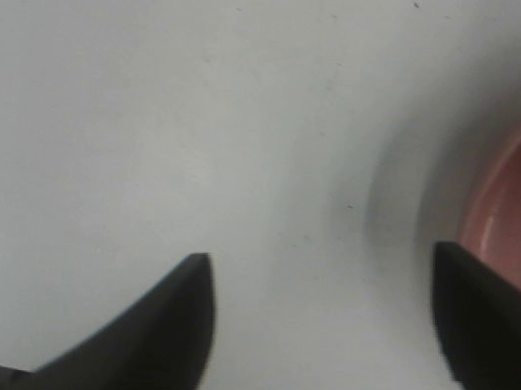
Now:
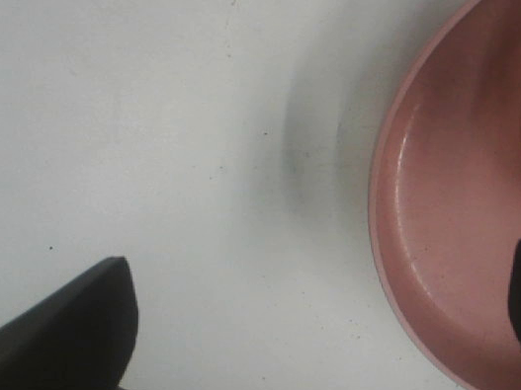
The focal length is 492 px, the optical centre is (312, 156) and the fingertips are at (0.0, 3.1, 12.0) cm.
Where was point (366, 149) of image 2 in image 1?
[449, 227]
